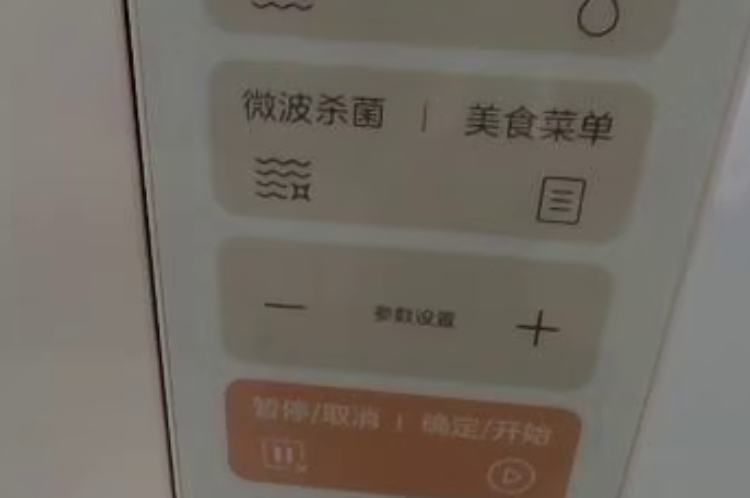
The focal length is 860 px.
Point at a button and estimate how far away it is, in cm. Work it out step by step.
Pixel: (444, 317)
Opposite edges: (222, 299), (599, 329)
Span in pixels = √((599 − 222)² + (329 − 299)²) = 378 px
Physical span ≈ 5.7 cm
Depth = focal length × physical span / span in pixels = 860 × 5.7 / 378 = 13.0 cm
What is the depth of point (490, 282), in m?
0.126
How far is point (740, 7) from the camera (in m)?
0.103
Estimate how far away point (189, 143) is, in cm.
12.0
